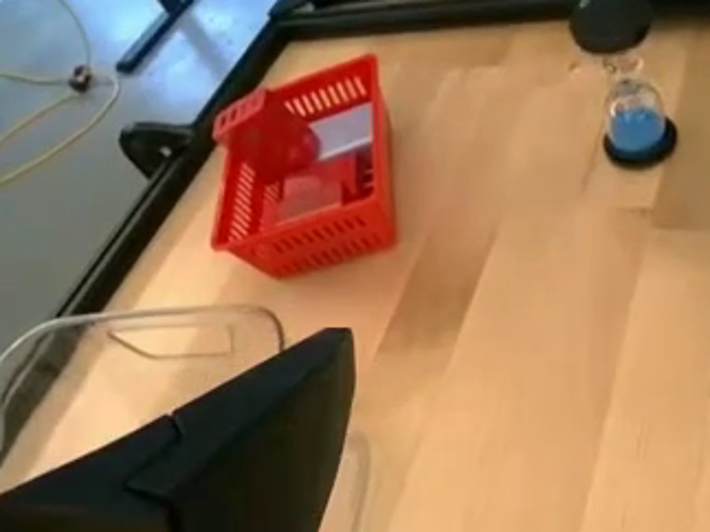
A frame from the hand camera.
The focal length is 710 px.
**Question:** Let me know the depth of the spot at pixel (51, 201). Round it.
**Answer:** ~2.5 meters

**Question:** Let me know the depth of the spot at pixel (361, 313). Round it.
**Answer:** ~0.4 meters

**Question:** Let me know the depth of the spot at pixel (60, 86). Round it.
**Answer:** ~3.0 meters

